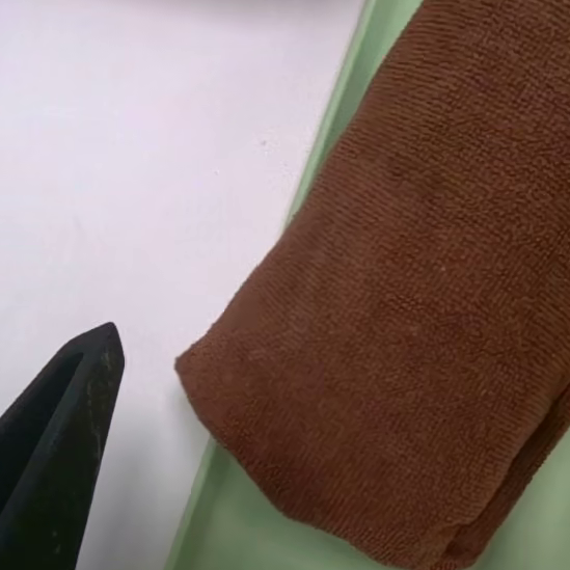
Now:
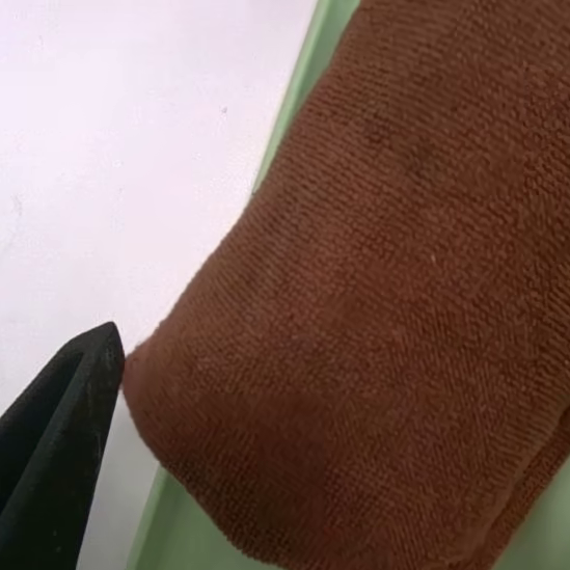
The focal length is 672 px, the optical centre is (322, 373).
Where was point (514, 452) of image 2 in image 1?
[510, 429]
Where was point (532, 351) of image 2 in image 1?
[524, 345]
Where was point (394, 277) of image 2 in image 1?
[411, 284]
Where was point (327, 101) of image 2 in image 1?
[357, 141]
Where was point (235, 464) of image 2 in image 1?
[279, 438]
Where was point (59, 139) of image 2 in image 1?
[119, 168]
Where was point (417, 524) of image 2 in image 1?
[430, 488]
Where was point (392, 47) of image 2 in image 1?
[411, 99]
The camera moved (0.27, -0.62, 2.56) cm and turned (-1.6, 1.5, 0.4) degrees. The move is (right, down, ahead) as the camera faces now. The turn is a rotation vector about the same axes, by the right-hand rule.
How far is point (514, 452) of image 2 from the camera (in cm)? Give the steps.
Same point in image 1: (510, 429)
Lens distortion: small
Corrected for the turn = (510, 429) rotated by (1.6, -1.5, -0.4) degrees = (491, 409)
Disparity in y = 409 − 452 = -43 px
Pixels from centre = 409 − 373 = 36 px
Depth = (focal length × move down − pixels from centre × move ahead) ÷ disparity = (672 × (-0.62) − 36 × 2.56) ÷ (-43) = (-416.64 − 92.16) ÷ (-43) = -508.8 ÷ (-43) = 11.8 cm
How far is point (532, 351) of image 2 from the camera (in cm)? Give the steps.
Same point in image 1: (524, 345)
Lens distortion: small
Corrected for the turn = (524, 345) rotated by (1.6, -1.5, -0.4) degrees = (505, 325)
Disparity in x = 505 − 532 = -27 px
Pixels from centre = 505 − 322 = 183 px
Depth = (focal length × move right − pixels from centre × move ahead) ÷ disparity = (672 × 0.27 − 183 × 2.56) ÷ (-27) = (181.44 − 468.48) ÷ (-27) = -287.04 ÷ (-27) = 10.6 cm
